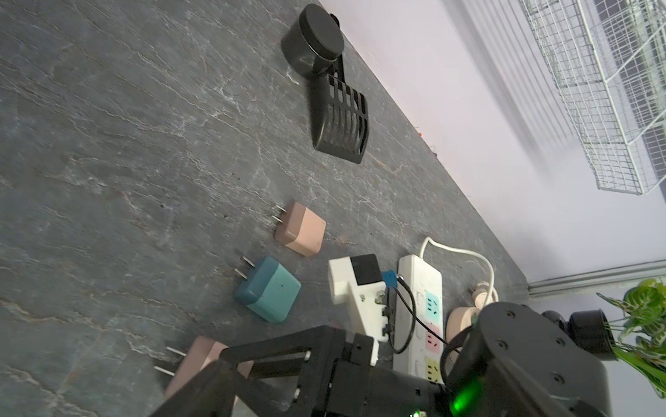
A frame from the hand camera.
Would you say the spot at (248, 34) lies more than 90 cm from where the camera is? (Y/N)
N.

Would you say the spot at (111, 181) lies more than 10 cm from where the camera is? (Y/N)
Y.

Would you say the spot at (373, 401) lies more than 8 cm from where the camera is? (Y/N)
Y.

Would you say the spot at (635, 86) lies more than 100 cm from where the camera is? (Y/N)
N.

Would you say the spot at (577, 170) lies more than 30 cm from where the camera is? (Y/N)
Y.

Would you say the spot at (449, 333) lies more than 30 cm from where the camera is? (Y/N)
Y.

